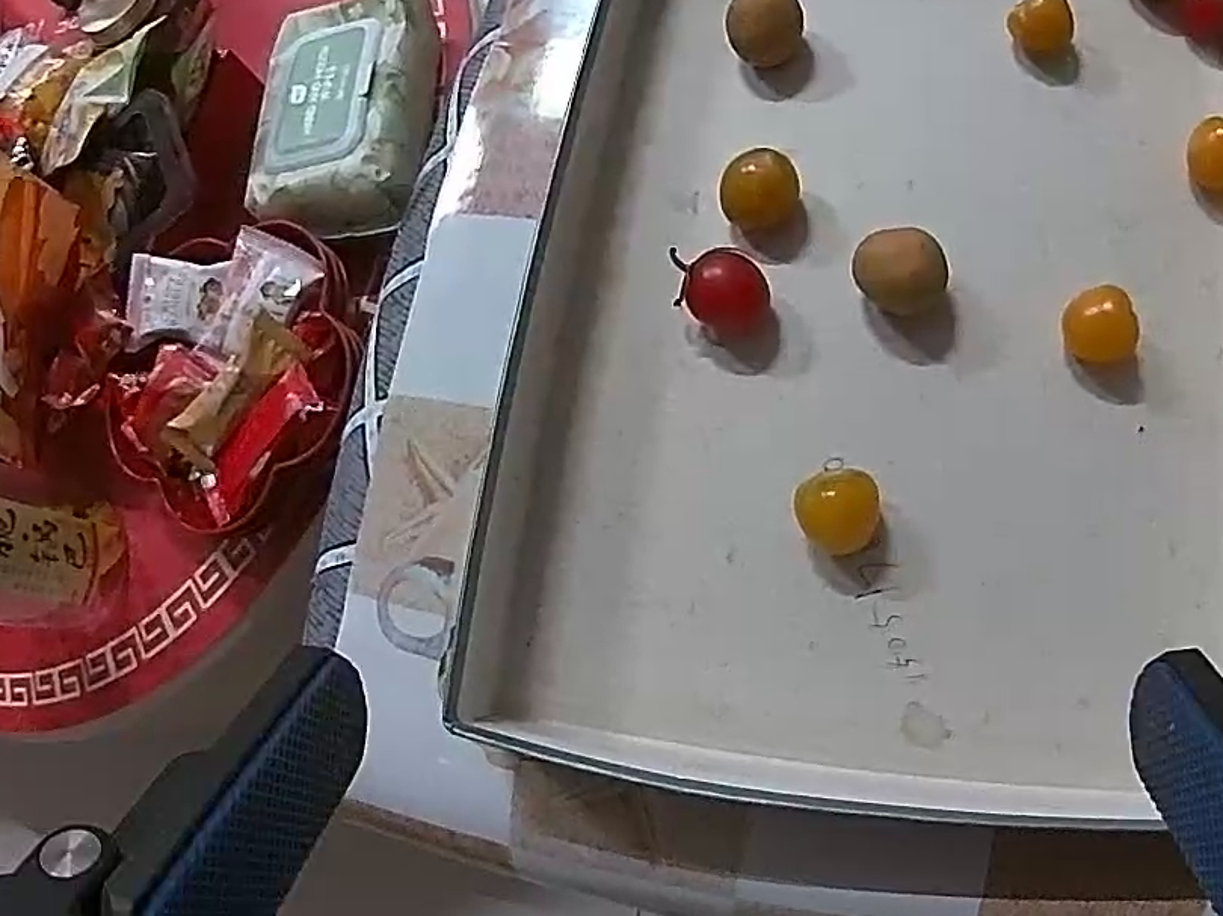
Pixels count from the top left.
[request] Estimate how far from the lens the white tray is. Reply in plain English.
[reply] 24.6 cm from the camera.
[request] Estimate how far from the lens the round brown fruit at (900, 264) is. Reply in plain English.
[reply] 24.5 cm from the camera.
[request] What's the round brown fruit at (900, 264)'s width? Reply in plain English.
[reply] About 2.6 cm across.
